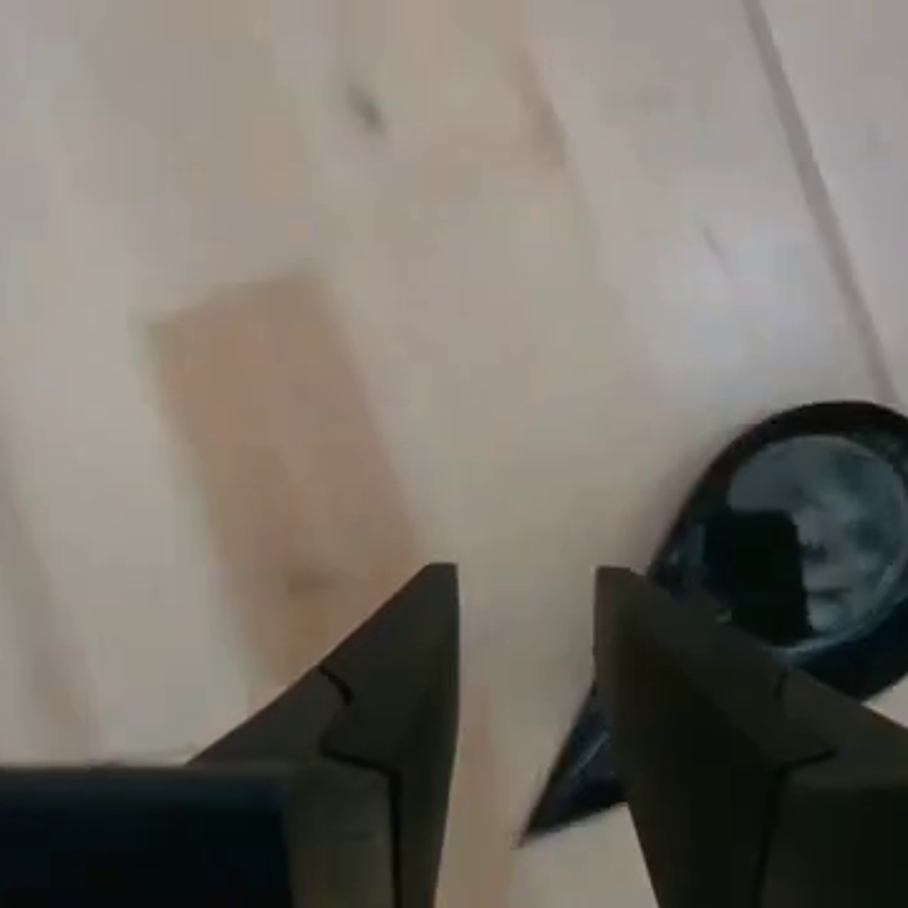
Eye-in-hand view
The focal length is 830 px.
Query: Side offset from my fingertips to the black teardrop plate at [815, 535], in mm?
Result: 56 millimetres to the right, more or less.
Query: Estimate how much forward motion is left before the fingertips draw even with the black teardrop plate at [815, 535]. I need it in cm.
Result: 3.7 centimetres more.
